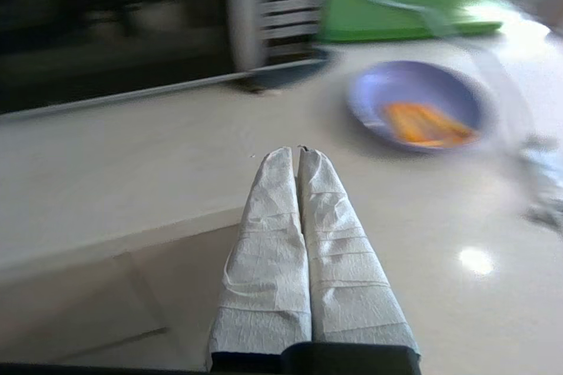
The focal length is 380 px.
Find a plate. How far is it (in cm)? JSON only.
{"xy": [393, 84], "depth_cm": 61.7}
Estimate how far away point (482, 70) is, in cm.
63.2
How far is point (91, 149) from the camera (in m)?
0.517
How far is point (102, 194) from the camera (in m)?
0.477
